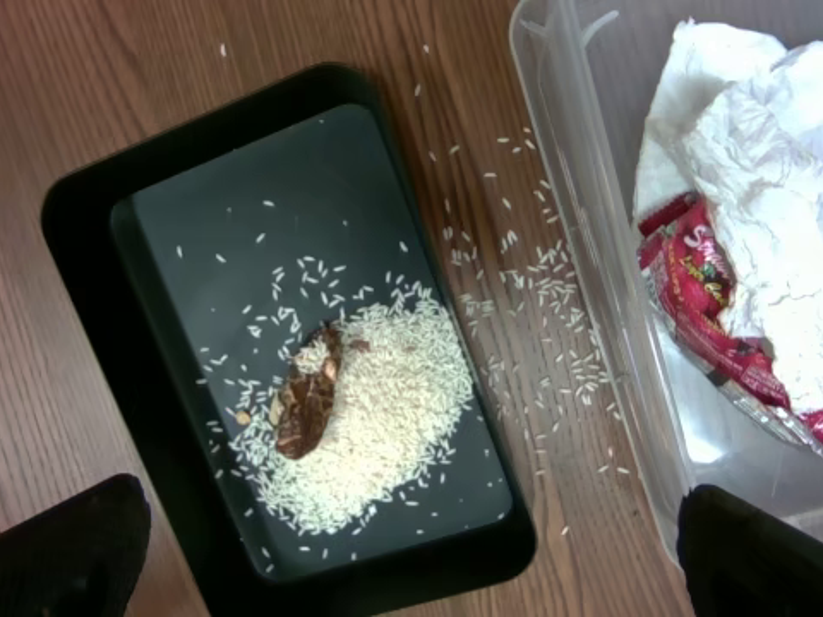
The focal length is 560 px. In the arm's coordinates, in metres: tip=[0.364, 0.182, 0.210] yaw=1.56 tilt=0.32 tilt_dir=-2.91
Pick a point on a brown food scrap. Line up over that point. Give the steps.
Brown food scrap: pixel (306, 396)
Spot straight below the gripper: (446, 318)
Error right in the image ≈ -0.074 m
Error up in the image ≈ -0.041 m
Image right, in the arm's axes = (cos(yaw), sin(yaw)) = (cos(1.56), sin(1.56)) = (0.011, 1.000)
Image up, in the arm's axes = (-sin(yaw), cos(yaw)) = (-1.000, 0.011)
Move = error right * image right + error up * image up = -0.074 * (0.011, 1.000) + (-0.041) * (-1.000, 0.011) = (0.040, -0.074) m
Goal = tip + move = (0.364, 0.182) + (0.040, -0.074) = (0.404, 0.108) m
Length of the move = sqrt(0.040^2 + (-0.074)^2) = 0.084 m
Lined up already (within 0.02 m)? 0.084 >= 0.02, so no
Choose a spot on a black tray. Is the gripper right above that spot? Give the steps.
Black tray: pixel (158, 307)
Spot straight below the gripper: (446, 318)
Error right in the image ≈ -0.166 m
Error up in the image ≈ 0.001 m
Image right, in the arm's axes = (cos(yaw), sin(yaw)) = (cos(1.56), sin(1.56)) = (0.011, 1.000)
Image up, in the arm's axes = (-sin(yaw), cos(yaw)) = (-1.000, 0.011)
Move = error right * image right + error up * image up = -0.166 * (0.011, 1.000) + 0.001 * (-1.000, 0.011) = (-0.003, -0.166) m
Goal = tip + move = (0.364, 0.182) + (-0.003, -0.166) = (0.361, 0.016) m
Length of the move = sqrt((-0.003)^2 + (-0.166)^2) = 0.166 m
Lined up (within 0.02 m)? 0.166 >= 0.02, so no
